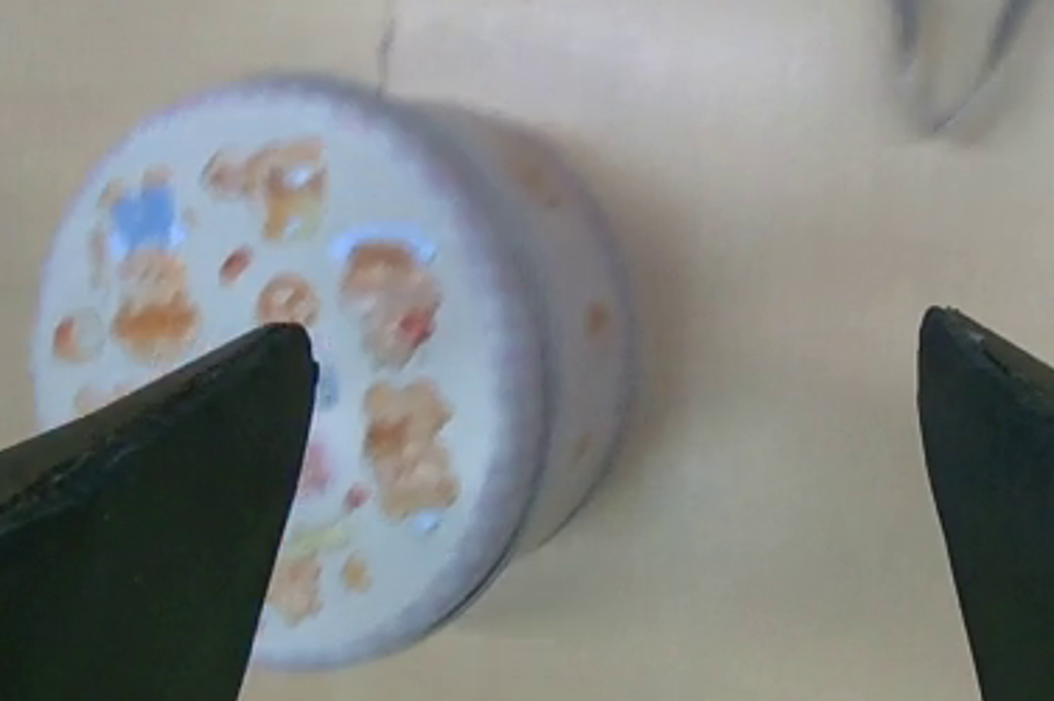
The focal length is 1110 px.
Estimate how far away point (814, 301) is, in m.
0.27
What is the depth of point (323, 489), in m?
0.24
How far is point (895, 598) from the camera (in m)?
0.27
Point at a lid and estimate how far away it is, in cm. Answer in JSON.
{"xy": [273, 200], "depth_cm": 24.2}
